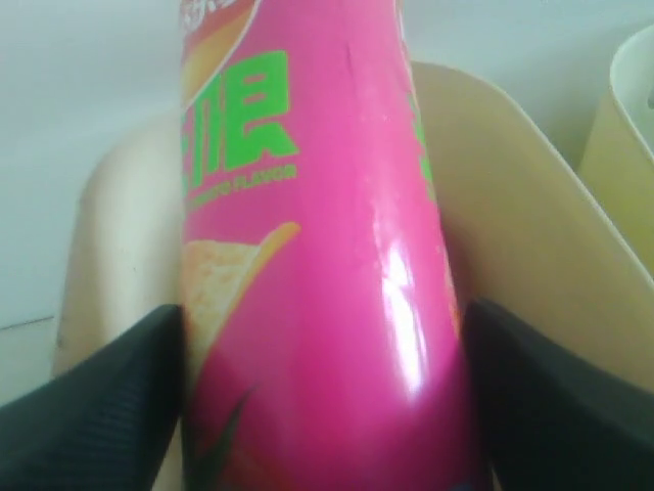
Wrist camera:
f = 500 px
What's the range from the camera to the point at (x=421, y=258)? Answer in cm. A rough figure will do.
10 cm
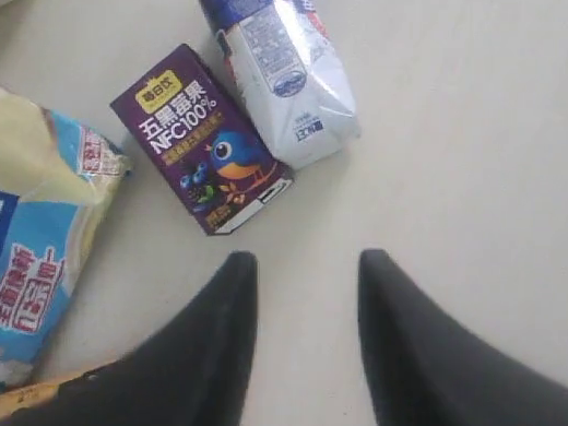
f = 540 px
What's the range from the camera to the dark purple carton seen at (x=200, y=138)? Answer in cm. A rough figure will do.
26 cm
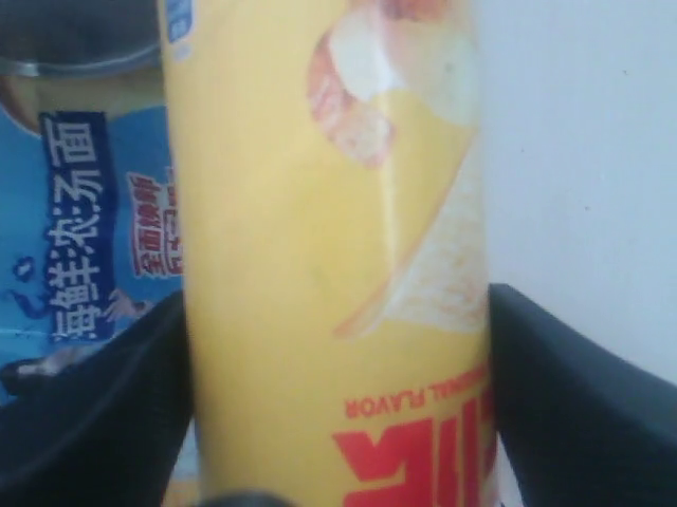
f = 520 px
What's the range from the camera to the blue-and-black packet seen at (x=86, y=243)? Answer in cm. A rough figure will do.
18 cm
